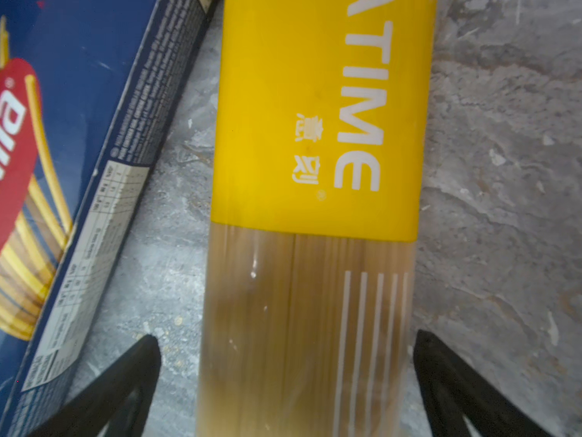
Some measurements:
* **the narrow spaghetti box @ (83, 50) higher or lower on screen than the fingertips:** higher
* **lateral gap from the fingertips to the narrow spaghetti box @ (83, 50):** 7.0 cm left
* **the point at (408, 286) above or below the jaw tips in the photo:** above
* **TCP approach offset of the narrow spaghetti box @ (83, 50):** 4.5 cm
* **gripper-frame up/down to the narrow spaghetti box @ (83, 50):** 9.0 cm up
